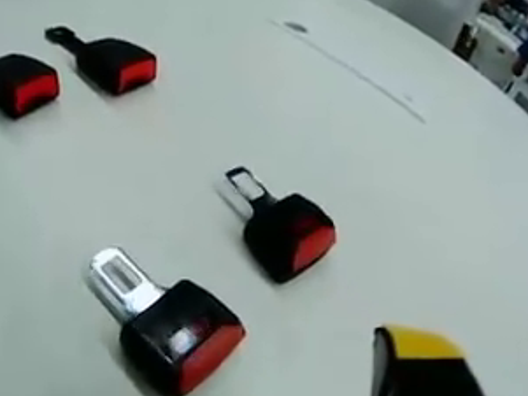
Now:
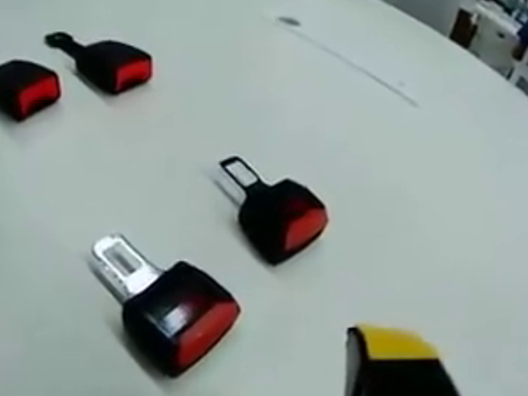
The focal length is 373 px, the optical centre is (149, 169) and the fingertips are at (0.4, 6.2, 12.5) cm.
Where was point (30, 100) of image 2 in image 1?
[27, 97]
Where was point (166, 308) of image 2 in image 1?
[168, 331]
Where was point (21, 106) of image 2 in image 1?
[17, 103]
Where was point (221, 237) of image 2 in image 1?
[226, 253]
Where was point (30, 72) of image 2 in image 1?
[28, 68]
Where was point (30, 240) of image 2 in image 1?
[23, 249]
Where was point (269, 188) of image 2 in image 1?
[277, 202]
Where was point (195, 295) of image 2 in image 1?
[199, 316]
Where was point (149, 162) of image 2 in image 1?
[152, 169]
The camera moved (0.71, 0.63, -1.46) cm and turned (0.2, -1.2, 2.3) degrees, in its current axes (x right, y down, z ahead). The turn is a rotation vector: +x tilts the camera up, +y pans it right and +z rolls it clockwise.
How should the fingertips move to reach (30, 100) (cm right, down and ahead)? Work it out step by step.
In image 1: (27, 97)
Lens distortion: small
With the camera's turn undone = (27, 97) rotated by (-0.2, 1.2, -2.3) degrees = (33, 104)
Parallax in y = 104 - 100 = 4 px, too small to triangulate
Depth ≈ 29.9 cm
Right of the camera ≈ -10.0 cm
Down from the camera ≈ -5.8 cm
From the fingertips = (right, down, depth) - fingertips = (-10.0, -5.8, 29.9) - (0.4, 6.2, 12.5) = (-10.4, -12.0, 17.4) cm
Between the fingers? no
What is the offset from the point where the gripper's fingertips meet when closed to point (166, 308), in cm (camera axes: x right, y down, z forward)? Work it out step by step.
In image 1: (168, 331)
Lens distortion: too large to triangulate
Depth ≈ 17.4 cm
Right of the camera ≈ 0.8 cm
Down from the camera ≈ 6.9 cm
From the fingertips = (right, down, depth) - fingertips = (0.8, 6.9, 17.4) - (0.4, 6.2, 12.5) = (0.4, 0.7, 4.9) cm
Between the fingers? no
